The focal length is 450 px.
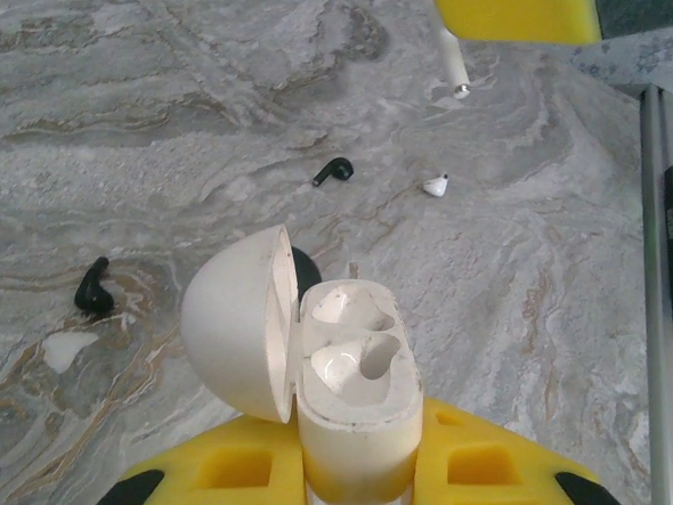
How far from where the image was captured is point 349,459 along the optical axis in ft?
0.21

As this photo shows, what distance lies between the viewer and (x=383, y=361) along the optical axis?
80mm

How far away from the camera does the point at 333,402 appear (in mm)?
66

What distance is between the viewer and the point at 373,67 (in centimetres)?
42.3

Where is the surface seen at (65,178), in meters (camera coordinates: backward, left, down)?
(-0.259, 0.155, -0.042)

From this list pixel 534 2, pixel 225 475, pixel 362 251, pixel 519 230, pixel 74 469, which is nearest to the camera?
pixel 225 475

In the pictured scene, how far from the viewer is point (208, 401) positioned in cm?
20.4

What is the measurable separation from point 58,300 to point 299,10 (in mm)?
372

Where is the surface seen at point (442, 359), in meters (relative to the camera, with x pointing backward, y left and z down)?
(-0.248, -0.059, 0.060)

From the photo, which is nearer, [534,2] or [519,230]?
[534,2]

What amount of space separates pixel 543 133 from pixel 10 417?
45.6cm

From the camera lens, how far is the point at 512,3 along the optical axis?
0.10 meters

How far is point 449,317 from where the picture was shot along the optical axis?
0.27m

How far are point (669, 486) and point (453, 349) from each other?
0.14 metres

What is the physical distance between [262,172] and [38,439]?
190 millimetres

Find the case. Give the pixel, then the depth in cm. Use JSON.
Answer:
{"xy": [357, 407], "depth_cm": 6.5}

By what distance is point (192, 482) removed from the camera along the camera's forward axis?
0.06 meters

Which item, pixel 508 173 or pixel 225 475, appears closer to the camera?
pixel 225 475
